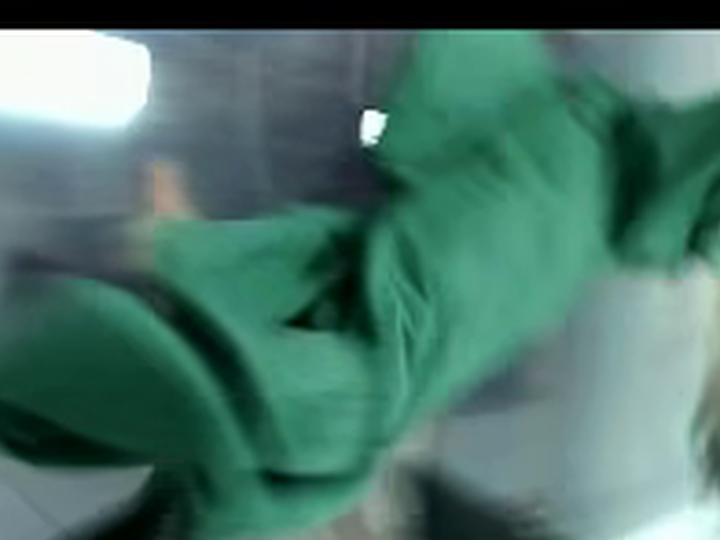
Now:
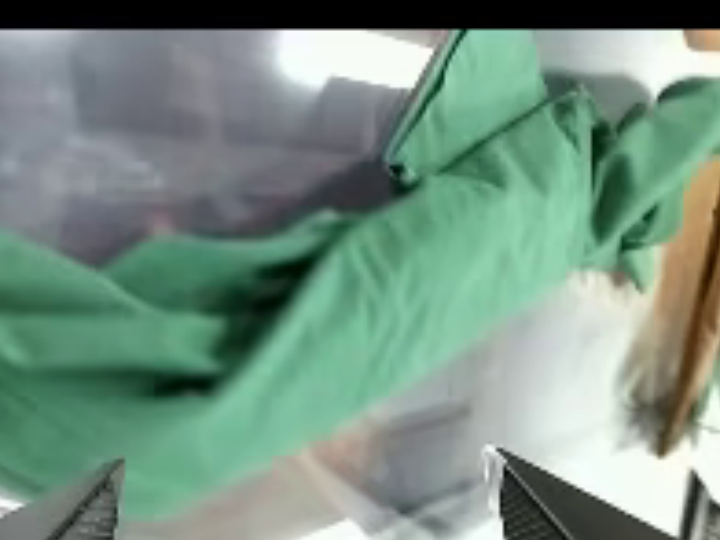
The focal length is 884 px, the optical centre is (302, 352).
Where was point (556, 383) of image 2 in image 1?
[619, 419]
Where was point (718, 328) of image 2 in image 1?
out of view
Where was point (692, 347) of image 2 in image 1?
out of view
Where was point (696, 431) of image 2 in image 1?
out of view
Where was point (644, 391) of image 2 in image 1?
out of view
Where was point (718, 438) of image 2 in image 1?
out of view
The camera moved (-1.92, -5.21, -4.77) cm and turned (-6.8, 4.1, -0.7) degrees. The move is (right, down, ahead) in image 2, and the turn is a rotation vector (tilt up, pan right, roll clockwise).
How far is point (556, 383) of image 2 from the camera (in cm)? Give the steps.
In image 1: (619, 419)
Lens distortion: small
With the camera's turn undone = (619, 419) rotated by (6.8, -4.1, 0.7) degrees = (548, 317)
Parallax in y = 317 − 383 = -66 px
Pixels from centre = 317 − 352 = -35 px
Depth = (focal length × move down − pixels from centre × move ahead) / parallax = (884 × (-5.21) − (-35) × (-4.77)) / (-66) = (-4605.64 − 166.95) / (-66) = -4772.59 / (-66) = 72.3 cm
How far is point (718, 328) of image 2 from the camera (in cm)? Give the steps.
In image 1: out of view, so can't triangulate
Estimated depth ≈ 93.0 cm
